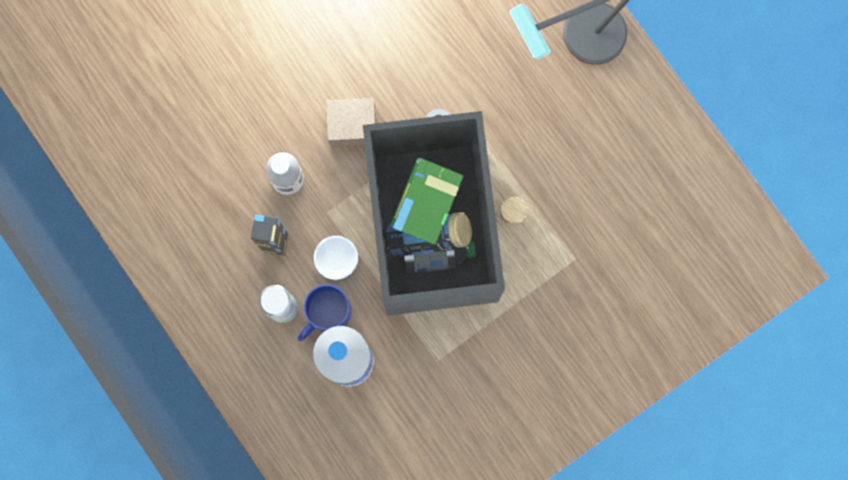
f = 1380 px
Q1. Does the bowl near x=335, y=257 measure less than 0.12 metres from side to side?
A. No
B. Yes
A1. B.

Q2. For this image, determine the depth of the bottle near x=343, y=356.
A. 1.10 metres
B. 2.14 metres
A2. B.

